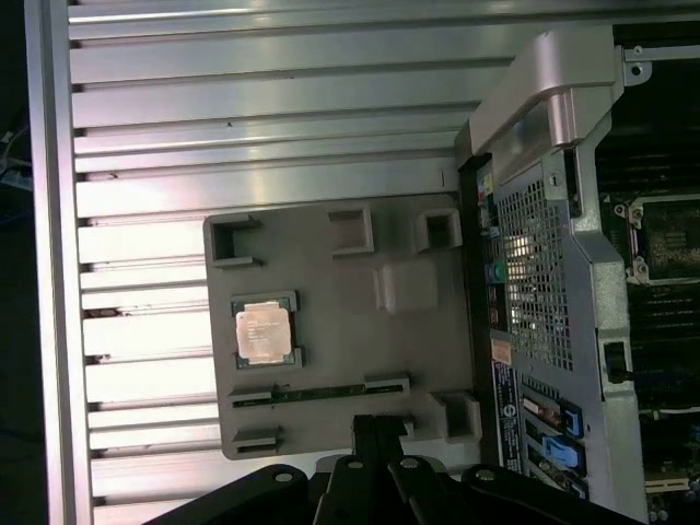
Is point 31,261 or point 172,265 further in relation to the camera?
point 31,261

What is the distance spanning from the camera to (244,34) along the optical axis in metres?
0.384

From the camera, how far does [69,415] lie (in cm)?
36.6

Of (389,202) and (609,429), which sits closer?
(609,429)

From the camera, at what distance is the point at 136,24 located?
0.381m

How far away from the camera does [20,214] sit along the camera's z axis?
1157mm

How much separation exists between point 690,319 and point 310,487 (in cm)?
39.3

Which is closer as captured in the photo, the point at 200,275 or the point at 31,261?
the point at 200,275

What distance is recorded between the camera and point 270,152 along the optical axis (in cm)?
38.0

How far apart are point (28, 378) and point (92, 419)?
3.348 feet

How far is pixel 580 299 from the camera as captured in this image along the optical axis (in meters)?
0.221

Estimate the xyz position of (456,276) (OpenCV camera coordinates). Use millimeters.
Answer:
(93, 6, 373)

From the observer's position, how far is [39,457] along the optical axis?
3.761 ft

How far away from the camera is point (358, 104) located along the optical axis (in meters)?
0.383

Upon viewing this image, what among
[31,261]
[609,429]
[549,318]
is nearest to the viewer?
[609,429]

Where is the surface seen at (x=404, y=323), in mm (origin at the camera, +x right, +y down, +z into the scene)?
(48, 46, 370)

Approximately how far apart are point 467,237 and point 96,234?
12.53 inches

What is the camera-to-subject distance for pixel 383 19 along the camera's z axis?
1.270 ft

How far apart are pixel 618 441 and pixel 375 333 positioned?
0.196m

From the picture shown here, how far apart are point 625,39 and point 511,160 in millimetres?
95

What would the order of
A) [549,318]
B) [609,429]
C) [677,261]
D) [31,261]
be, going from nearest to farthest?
[609,429], [549,318], [677,261], [31,261]

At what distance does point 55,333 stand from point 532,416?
39.7 centimetres

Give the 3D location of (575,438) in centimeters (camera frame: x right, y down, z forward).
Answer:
(12.3, 9.1, 23.2)
